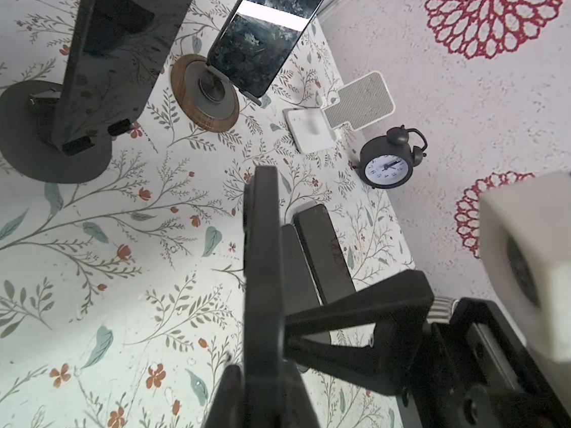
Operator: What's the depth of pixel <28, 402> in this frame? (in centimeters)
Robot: 20.9 cm
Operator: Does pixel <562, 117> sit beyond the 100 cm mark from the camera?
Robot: no
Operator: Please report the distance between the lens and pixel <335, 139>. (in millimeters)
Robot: 572 mm
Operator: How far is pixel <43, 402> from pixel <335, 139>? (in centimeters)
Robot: 48.6 cm
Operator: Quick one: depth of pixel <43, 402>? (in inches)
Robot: 8.4 in
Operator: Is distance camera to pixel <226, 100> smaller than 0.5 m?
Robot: yes
